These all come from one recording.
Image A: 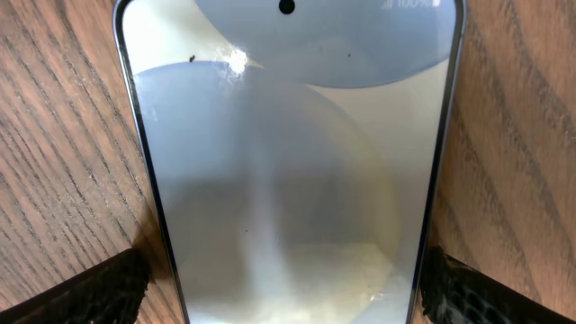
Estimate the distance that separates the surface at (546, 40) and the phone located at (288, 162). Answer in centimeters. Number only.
7.1
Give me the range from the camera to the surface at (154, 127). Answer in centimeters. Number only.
7.7
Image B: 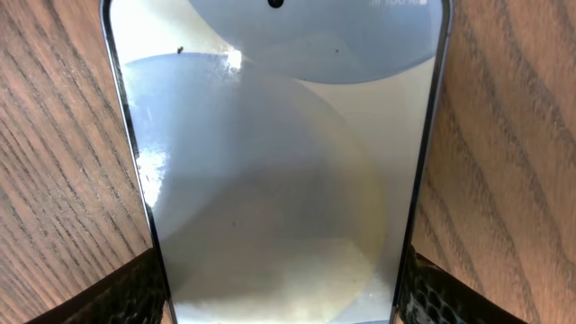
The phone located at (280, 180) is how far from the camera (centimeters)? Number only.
7.2
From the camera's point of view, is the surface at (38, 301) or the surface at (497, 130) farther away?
surface at (38, 301)
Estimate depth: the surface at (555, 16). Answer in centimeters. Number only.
7.2
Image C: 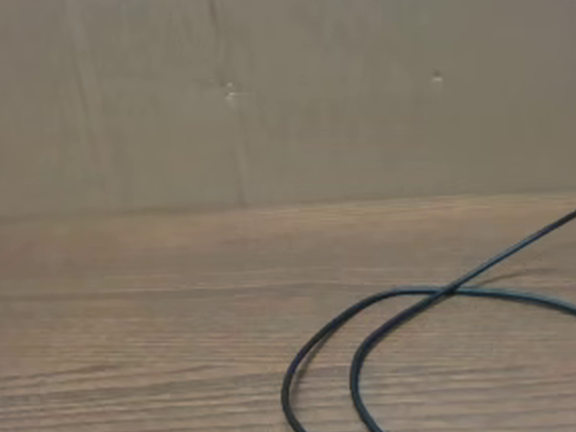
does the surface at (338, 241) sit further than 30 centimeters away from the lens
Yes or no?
yes
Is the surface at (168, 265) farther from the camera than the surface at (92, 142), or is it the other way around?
surface at (92, 142)
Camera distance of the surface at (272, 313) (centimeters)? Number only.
47.8
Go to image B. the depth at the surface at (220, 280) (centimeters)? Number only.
8.2
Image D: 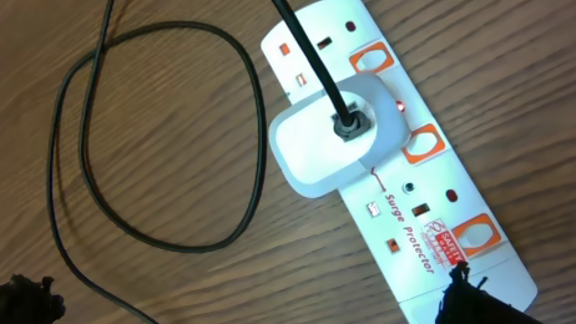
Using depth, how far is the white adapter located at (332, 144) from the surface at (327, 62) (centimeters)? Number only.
6.0
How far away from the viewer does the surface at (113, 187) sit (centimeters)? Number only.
32.5
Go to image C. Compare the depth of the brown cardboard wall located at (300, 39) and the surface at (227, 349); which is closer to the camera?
surface at (227, 349)
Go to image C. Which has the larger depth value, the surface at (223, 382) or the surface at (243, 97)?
surface at (243, 97)
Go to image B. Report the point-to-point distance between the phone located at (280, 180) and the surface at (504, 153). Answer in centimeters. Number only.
6.7
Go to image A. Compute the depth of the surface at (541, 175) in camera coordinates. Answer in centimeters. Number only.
8.5
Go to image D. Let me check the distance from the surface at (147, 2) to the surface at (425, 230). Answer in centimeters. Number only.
26.3
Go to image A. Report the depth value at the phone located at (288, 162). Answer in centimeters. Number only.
7.9
